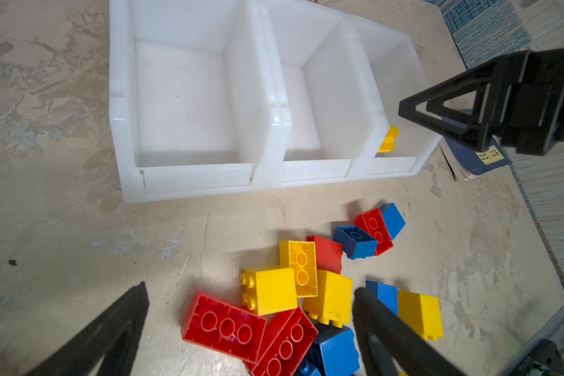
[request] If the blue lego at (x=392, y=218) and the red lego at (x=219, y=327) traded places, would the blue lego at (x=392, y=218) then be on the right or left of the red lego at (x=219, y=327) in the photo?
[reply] left
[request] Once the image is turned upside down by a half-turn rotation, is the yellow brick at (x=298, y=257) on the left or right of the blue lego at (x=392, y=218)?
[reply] right
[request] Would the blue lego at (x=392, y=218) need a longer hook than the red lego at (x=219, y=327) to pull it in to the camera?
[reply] yes
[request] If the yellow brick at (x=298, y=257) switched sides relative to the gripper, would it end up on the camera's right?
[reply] no
